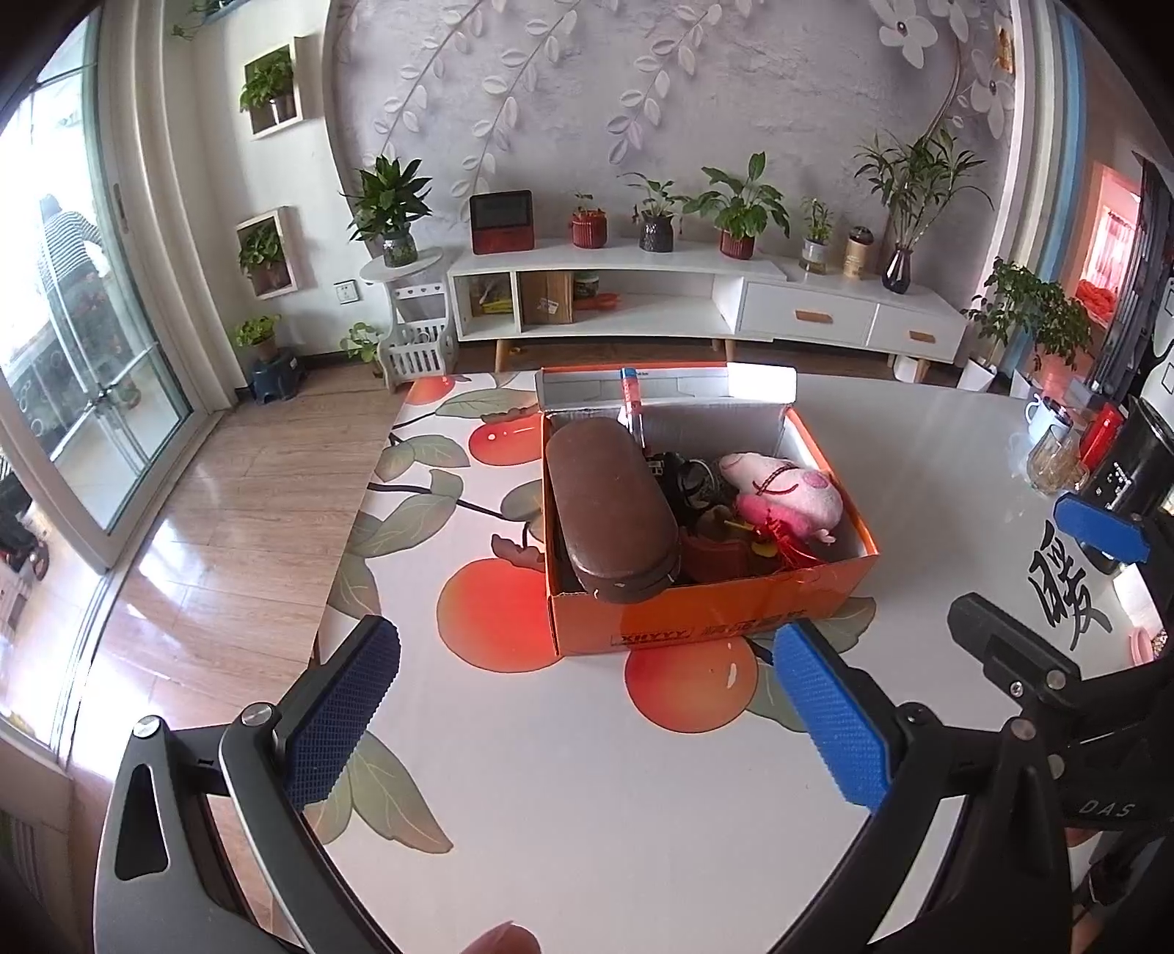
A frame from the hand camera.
Prompt: Which half of the photo would you search to find the pink plush pig at pixel (781, 489), left or right?
Response: Right.

Prompt: Assuming x increases rightward, does the pink plush pig at pixel (781, 489) have a smaller x-coordinate than the image's centre pixel?
Response: No.

